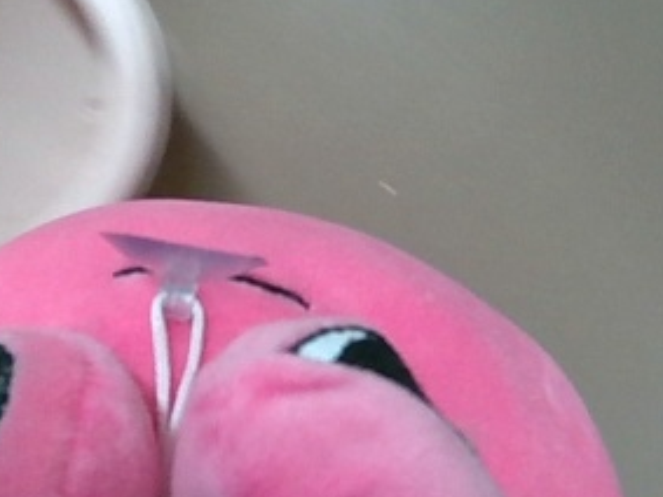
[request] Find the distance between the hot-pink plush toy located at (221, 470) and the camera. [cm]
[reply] Approx. 10.5 cm.
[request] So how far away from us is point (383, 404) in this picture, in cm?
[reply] Approx. 10.8 cm.
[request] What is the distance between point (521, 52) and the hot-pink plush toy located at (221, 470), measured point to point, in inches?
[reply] Approx. 13.4 in.
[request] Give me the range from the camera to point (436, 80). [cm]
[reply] Approx. 41.4 cm.
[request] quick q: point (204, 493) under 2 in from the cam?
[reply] No.
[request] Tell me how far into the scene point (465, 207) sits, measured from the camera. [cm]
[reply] Approx. 41.9 cm.
